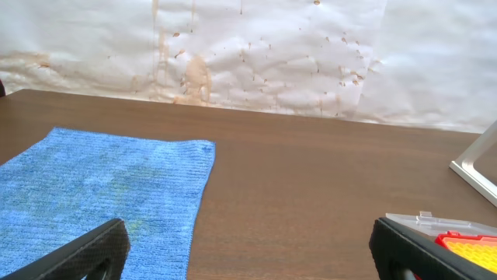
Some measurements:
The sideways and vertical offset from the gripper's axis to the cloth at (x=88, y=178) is 232 mm to the left and 131 mm down.
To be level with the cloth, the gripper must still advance 207 mm.
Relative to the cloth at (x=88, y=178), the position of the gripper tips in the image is lower.
